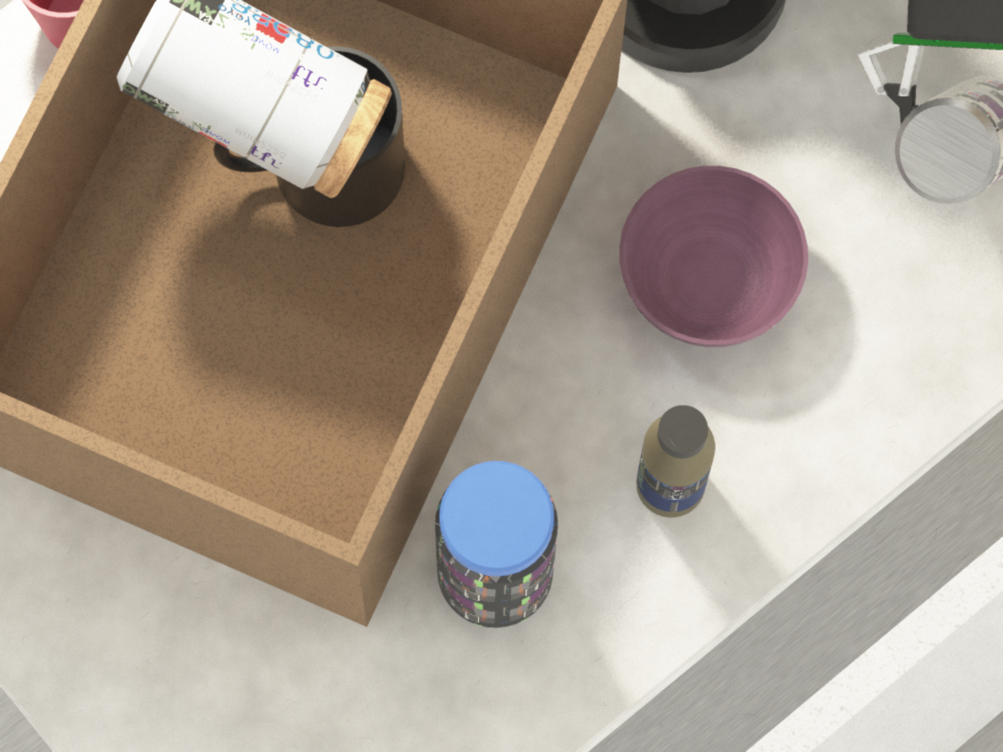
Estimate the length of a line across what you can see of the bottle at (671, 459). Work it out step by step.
True size ≈ 4.3 cm
Edge pixels: (641, 452), (709, 469)
Apparent size = √((709 - 641)² + (469 - 452)²) = 70 px
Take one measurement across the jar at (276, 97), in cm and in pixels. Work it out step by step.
True size ≈ 15.1 cm
Edge pixels: (143, 25), (365, 145)
Apparent size = √((365 - 143)² + (145 - 25)²) = 252 px
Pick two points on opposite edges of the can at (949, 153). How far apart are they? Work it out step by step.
True size ≈ 7.2 cm
Edge pixels: (949, 88), (949, 203)
Apparent size = 203 - 88 = 115 px
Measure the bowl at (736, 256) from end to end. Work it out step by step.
True size ≈ 12.0 cm
Edge pixels: (619, 256), (807, 256)
Apparent size = 807 - 619 = 188 px
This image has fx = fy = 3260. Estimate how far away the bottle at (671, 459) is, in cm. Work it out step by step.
Distance from the camera = focal length · true size / apparent size = 3260 · 4.3 / 70 = 200.3 cm
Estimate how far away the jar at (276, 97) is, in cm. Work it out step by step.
Distance from the camera = focal length · true size / apparent size = 3260 · 15.1 / 252 = 195.3 cm
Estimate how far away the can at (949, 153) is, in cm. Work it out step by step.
Distance from the camera = focal length · true size / apparent size = 3260 · 7.2 / 115 = 204.1 cm
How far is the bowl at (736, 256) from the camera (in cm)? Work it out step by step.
Distance from the camera = focal length · true size / apparent size = 3260 · 12.0 / 188 = 208.1 cm
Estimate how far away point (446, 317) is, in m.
2.113
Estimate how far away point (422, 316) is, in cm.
211.3
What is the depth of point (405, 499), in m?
1.981
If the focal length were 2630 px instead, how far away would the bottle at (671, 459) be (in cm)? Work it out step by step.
Distance from the camera = focal length · true size / apparent size = 2630 · 4.3 / 70 = 161.6 cm
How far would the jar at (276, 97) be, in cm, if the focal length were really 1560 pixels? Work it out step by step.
Distance from the camera = focal length · true size / apparent size = 1560 · 15.1 / 252 = 93.5 cm
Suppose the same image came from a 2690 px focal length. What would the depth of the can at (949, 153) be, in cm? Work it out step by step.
Distance from the camera = focal length · true size / apparent size = 2690 · 7.2 / 115 = 168.4 cm
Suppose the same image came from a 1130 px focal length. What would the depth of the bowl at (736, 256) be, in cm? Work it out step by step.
Distance from the camera = focal length · true size / apparent size = 1130 · 12.0 / 188 = 72.1 cm
